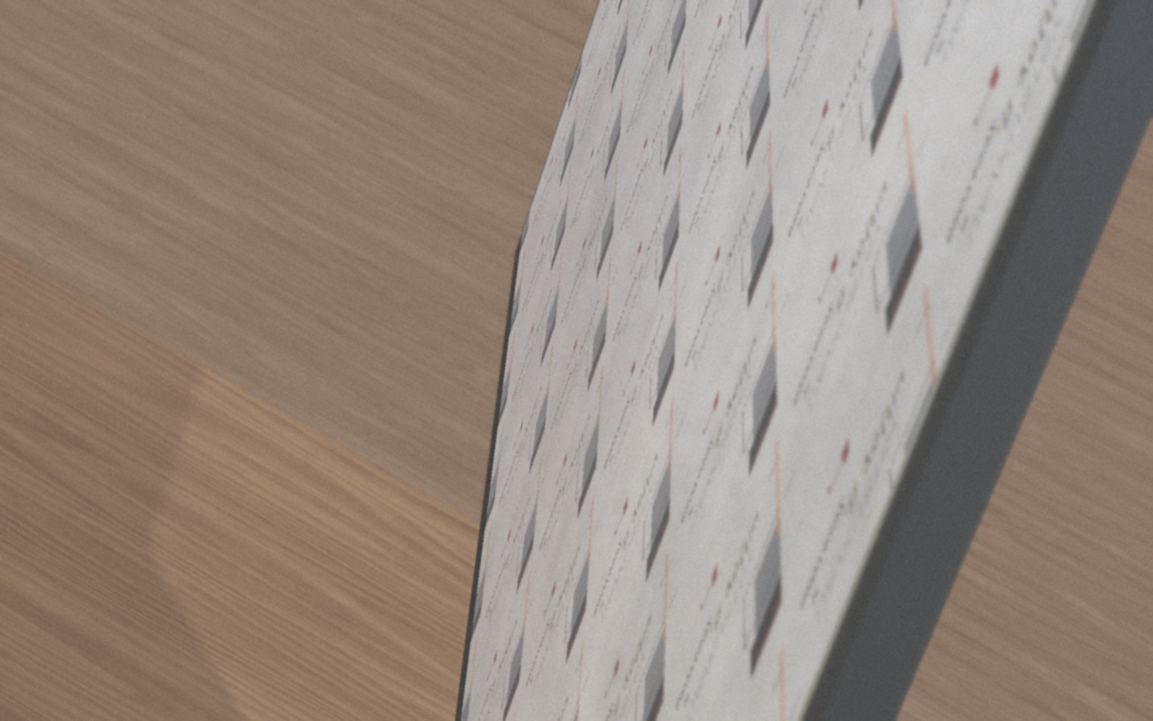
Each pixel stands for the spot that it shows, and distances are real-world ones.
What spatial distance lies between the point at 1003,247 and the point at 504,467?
482 mm

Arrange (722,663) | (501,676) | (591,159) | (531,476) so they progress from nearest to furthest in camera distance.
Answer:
(722,663), (501,676), (531,476), (591,159)

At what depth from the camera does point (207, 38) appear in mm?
3213

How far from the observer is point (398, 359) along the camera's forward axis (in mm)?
2787

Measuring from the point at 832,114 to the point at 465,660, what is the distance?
0.331 meters

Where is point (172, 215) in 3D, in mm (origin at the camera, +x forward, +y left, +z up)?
(2884, 341, 122)

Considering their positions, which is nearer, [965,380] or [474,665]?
[965,380]

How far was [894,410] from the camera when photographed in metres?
0.391

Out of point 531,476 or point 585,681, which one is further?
point 531,476

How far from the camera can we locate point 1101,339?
127.34 inches

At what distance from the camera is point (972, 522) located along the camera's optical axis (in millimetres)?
372

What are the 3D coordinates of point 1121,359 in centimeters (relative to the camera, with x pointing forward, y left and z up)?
(321.0, -51.3, 0.1)

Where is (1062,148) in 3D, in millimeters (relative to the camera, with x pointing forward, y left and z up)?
(351, -50, 22)

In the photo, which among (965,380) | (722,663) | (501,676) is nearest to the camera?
(965,380)

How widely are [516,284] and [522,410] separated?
130 millimetres

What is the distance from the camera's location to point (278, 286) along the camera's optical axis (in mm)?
2833

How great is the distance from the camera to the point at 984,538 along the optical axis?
2.824 meters

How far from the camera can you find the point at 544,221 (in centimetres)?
92.9

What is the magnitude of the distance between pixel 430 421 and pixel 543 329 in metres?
1.877

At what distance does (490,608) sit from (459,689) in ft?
0.100

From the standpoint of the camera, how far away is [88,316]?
3.604 ft

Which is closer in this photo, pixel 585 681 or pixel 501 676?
pixel 585 681

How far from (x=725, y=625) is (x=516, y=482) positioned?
33.9 cm
